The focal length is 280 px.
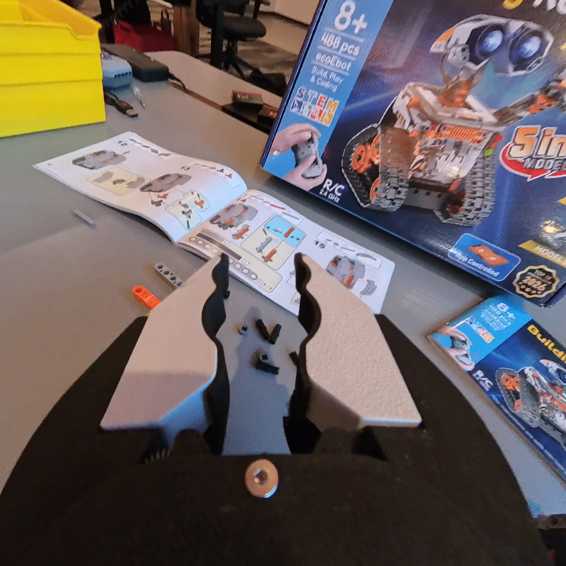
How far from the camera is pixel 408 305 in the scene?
271mm

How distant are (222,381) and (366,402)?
0.038 meters

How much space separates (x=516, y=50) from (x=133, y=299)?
354 mm

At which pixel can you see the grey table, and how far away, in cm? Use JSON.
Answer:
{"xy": [0, 271], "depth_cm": 19.3}

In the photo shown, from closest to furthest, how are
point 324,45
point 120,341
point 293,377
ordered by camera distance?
point 120,341 < point 293,377 < point 324,45

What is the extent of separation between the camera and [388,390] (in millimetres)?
72

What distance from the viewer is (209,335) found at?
0.296 feet

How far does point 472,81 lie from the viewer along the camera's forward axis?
248mm

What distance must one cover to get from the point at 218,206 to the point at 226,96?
35.3cm

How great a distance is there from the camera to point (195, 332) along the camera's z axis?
0.279 ft

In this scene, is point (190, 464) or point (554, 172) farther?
point (554, 172)

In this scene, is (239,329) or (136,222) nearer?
(239,329)

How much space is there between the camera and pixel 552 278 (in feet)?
0.881

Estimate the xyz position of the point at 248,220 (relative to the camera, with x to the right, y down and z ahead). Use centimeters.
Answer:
(-3.6, -6.3, 28.4)

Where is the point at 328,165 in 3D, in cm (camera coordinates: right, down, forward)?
(4.7, -12.6, 30.4)

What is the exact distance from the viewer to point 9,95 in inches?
10.64

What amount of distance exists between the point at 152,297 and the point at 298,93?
0.829 feet

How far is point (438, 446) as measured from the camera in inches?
2.40
